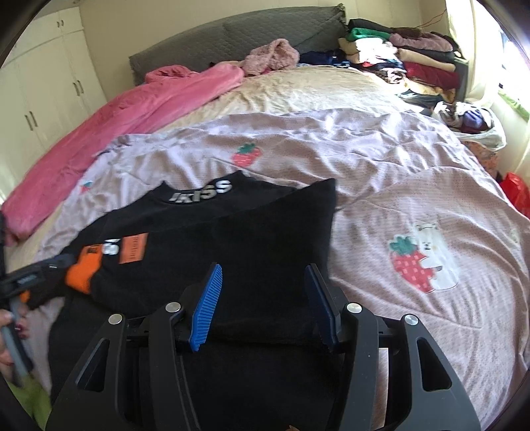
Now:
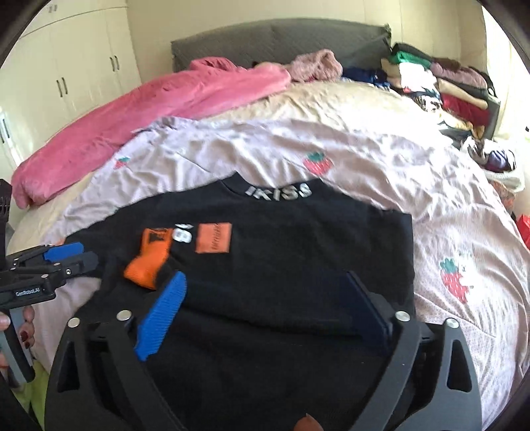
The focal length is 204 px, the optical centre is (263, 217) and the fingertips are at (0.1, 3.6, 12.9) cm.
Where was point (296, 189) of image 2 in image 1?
[213, 187]
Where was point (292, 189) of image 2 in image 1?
[210, 188]
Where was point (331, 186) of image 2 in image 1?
[253, 176]
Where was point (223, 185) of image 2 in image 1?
[152, 196]
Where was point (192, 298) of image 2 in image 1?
[117, 306]
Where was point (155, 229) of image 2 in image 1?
[92, 246]
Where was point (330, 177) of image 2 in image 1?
[256, 167]
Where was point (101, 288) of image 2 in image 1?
[65, 304]
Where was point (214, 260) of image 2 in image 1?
[132, 268]
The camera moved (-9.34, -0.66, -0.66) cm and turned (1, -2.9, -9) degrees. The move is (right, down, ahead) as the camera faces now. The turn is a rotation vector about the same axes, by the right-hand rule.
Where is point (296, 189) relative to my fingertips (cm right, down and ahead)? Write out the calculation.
In image 1: (213, 187)
Lens distortion: small
Corrected for the turn = (213, 187) rotated by (-1, 2.9, 9) degrees = (229, 184)
Shift in x = 229 - 296 = -67 px
Pixels from centre = 229 - 263 = -34 px
Depth = (focal length · move right - pixels from centre · move ahead) / shift = (204 · (-9.34) - (-34) · (-0.66)) / (-67) = (-1905.36 - 22.44) / (-67) = -1927.8 / (-67) = 28.8 cm
Right of the camera = (x - centre x) · depth / focal length = (296 - 263) · 28.8 / 204 = 4.7 cm
Down from the camera = (y - centre y) · depth / focal length = (189 - 217) · 28.8 / 204 = -4.0 cm
Offset = (right, down, depth) - fingertips = (4.7, -4.0, 28.8) - (0.1, 3.6, 12.9) = (4.6, -7.6, 15.9) cm
Between the fingers? no
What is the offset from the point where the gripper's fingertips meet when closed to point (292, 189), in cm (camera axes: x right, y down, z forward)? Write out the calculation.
In image 1: (210, 188)
Lens distortion: small
Corrected for the turn = (210, 188) rotated by (-1, 2.9, 9) degrees = (226, 185)
Shift in x = 226 - 292 = -66 px
Pixels from centre = 226 - 263 = -37 px
Depth = (focal length · move right - pixels from centre · move ahead) / shift = (204 · (-9.34) - (-37) · (-0.66)) / (-66) = (-1905.36 - 24.42) / (-66) = -1929.78 / (-66) = 29.2 cm
Right of the camera ≈ 4.3 cm
Down from the camera ≈ -4.1 cm
Offset = (right, down, depth) - fingertips = (4.3, -4.1, 29.2) - (0.1, 3.6, 12.9) = (4.2, -7.7, 16.3) cm
Between the fingers? no
